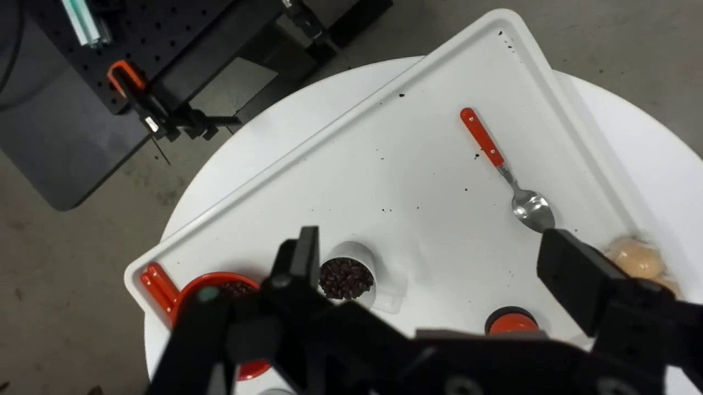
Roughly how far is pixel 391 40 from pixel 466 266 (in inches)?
35.02

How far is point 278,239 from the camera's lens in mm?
592

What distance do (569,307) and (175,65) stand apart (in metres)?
0.488

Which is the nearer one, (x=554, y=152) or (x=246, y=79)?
(x=554, y=152)

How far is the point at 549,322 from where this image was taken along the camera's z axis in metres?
0.575

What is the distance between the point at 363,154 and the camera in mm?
558

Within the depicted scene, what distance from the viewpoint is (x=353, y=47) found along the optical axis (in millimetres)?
1253

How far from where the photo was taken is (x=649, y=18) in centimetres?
120.0

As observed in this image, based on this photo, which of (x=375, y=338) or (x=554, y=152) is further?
(x=554, y=152)

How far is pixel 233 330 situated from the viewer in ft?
0.347

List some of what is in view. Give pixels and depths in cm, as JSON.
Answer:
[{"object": "bowl", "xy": [219, 277], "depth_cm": 56.1}]

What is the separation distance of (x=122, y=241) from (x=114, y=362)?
51.9cm

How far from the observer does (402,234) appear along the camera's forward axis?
1.871 ft

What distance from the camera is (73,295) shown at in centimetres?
157.2

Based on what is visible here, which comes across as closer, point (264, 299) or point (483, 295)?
point (264, 299)

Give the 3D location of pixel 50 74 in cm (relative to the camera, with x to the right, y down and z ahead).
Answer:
(-37.2, -15.2, 50.0)

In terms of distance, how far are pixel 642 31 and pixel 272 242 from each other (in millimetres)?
1296

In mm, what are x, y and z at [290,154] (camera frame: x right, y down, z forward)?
(-82, -58, 550)
